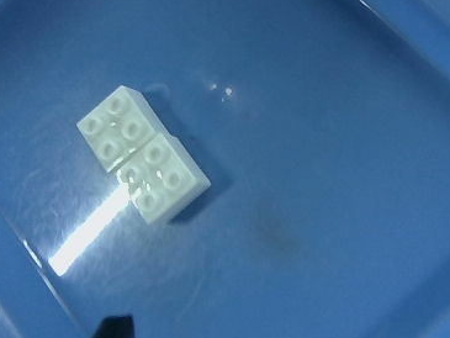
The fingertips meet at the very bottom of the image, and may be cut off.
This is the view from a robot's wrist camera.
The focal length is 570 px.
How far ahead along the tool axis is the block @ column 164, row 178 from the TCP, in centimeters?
11.1cm
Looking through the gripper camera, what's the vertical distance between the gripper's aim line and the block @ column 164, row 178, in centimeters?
1.8cm up
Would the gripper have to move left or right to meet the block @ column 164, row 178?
Left
